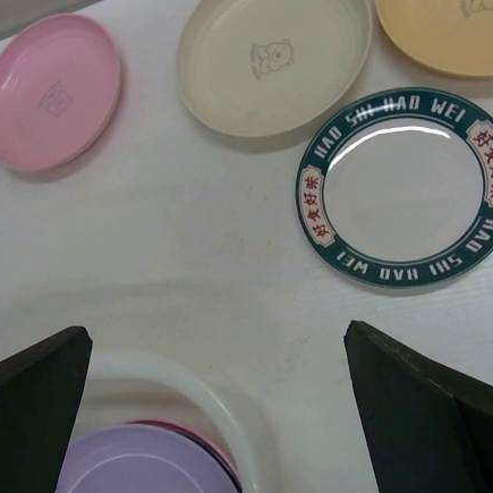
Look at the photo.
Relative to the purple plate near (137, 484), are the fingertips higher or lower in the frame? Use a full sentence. The fingertips are higher in the frame.
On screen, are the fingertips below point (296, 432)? No.
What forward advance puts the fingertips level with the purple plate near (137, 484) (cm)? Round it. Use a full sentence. The remaining forward travel before the fingers are even with the purple plate near (137, 484) is 3 cm.
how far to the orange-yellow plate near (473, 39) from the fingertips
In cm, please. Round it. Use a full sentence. The Euclidean distance from the gripper fingertips to the orange-yellow plate near (473, 39) is 40 cm.
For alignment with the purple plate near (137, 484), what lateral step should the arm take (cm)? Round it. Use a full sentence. To be in line with the purple plate near (137, 484), the fingertips should slide 8 cm to the left.
